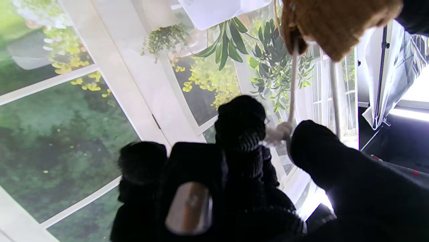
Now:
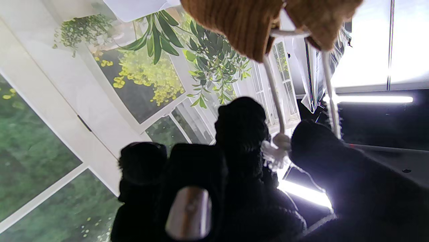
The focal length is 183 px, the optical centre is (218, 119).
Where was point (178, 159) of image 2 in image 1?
on the gripper
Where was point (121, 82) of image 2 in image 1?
[189, 87]
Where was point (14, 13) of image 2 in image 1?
[117, 24]
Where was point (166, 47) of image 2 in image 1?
[232, 54]
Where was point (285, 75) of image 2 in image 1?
[349, 85]
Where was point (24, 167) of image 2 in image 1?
[110, 154]
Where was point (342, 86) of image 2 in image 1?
[417, 101]
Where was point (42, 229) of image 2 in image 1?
[115, 205]
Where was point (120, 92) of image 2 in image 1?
[187, 96]
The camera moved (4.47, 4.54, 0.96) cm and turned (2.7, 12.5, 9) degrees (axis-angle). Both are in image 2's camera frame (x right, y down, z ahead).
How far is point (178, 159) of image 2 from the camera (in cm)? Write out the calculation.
In image 1: it moves with the camera, so can't triangulate
Depth ≈ 7.1 cm
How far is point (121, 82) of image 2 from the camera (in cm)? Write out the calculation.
In image 1: (189, 87)
Lens distortion: small
Without the rotation = (189, 87) rotated by (-2.7, -12.5, -9) degrees = (142, 103)
Disparity in x = 142 - 121 = 21 px
Pixels from centre = 142 - 218 = -76 px
Depth = (focal length * move right - pixels from centre * move ahead) / disparity = (183 * 4.47 - (-76) * 0.96) / 21 = (818.01 - (-72.96)) / 21 = 890.97 / 21 = 42.4 cm
